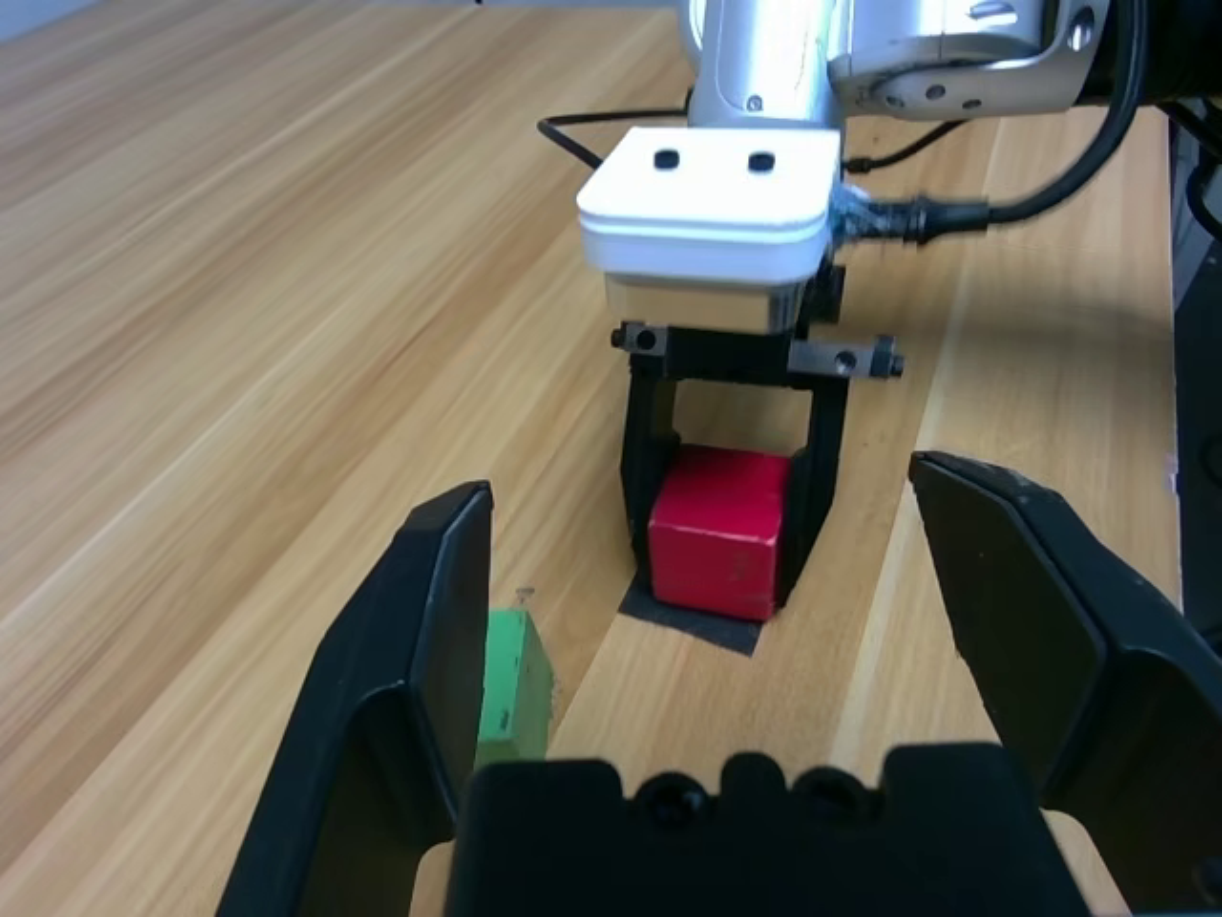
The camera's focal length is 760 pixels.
> i want the red block @ [715, 524] where the green block @ [516, 717] is. how far left/right, up/down and forward/back in camera terms? (in cm)
Left by 5.8 centimetres; down by 4.8 centimetres; back by 3.9 centimetres
> Is the red block @ [715, 524] less than 2.7 centimetres wide?
No
